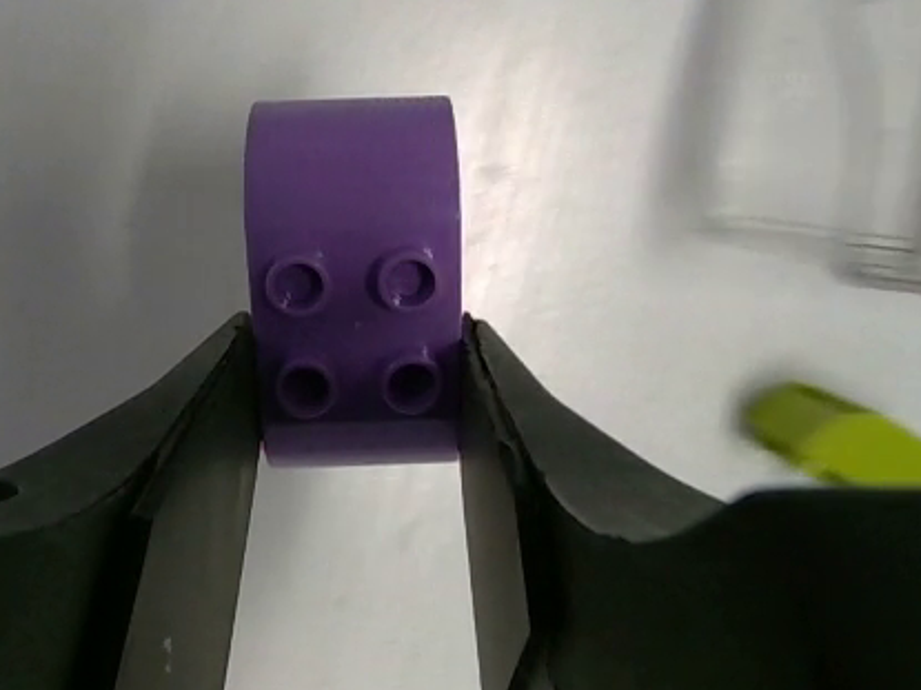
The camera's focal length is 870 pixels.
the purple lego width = 3.1 cm
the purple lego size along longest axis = 5.7 cm
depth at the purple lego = 12.6 cm
